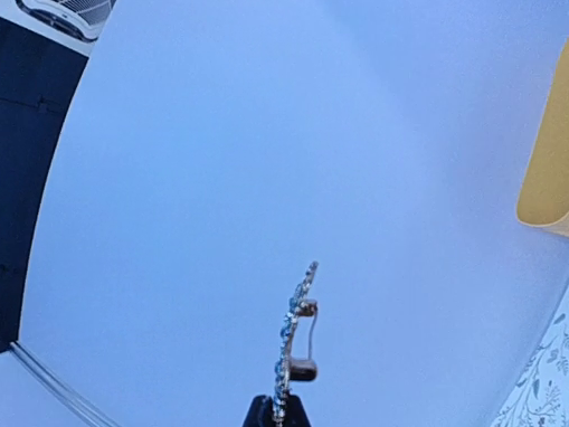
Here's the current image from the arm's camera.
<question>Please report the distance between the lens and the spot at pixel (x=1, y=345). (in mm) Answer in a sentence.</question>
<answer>The spot at pixel (x=1, y=345) sits about 2421 millimetres away.</answer>
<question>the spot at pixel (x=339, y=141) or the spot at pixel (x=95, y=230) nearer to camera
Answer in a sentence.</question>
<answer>The spot at pixel (x=339, y=141) is closer.</answer>
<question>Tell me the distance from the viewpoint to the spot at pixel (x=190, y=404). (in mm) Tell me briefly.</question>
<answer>621 millimetres, roughly.</answer>
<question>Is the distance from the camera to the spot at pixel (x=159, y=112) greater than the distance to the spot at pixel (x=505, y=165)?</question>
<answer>yes</answer>
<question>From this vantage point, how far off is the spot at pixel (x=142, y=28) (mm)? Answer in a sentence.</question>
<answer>The spot at pixel (x=142, y=28) sits about 655 millimetres away.</answer>
